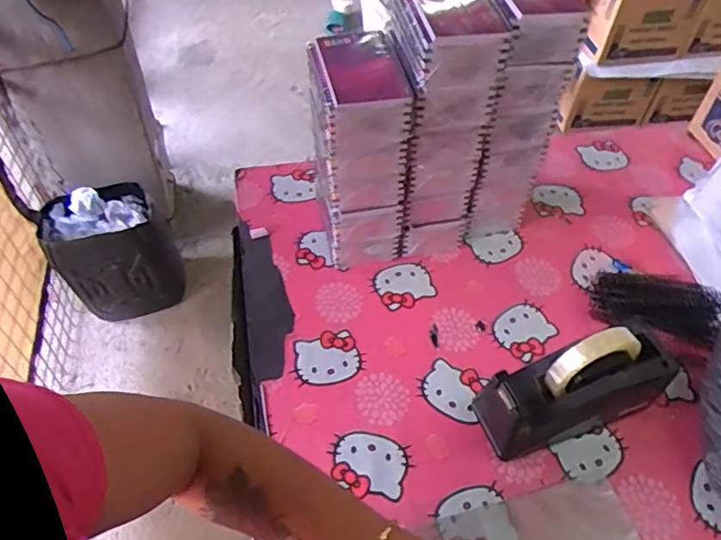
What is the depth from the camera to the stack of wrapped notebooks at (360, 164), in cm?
75.9
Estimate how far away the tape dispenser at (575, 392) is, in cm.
66.1
